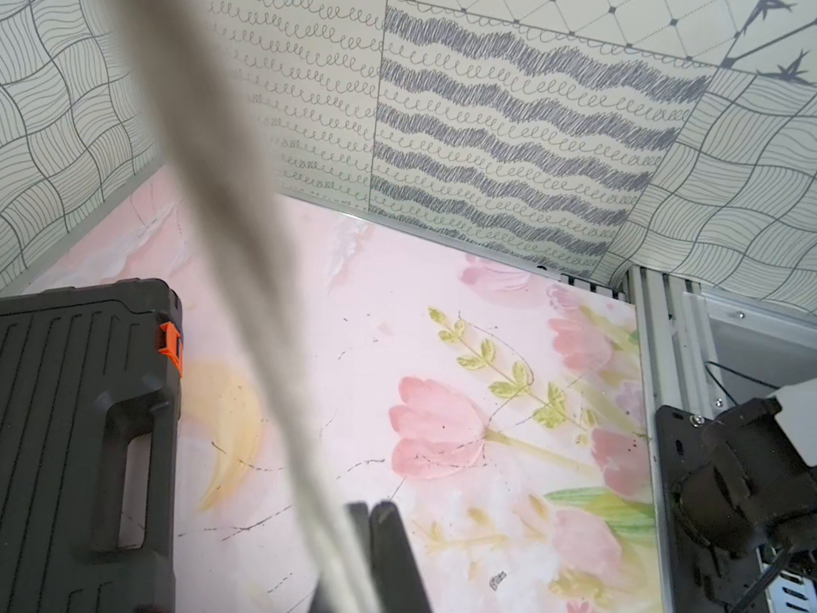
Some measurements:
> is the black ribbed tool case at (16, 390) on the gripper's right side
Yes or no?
no
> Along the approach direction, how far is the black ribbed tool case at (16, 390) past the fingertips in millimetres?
approx. 225 millimeters
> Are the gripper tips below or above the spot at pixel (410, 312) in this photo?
below
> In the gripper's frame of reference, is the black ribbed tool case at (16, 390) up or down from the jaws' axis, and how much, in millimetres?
down 158 millimeters
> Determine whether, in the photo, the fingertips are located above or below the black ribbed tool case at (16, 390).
below
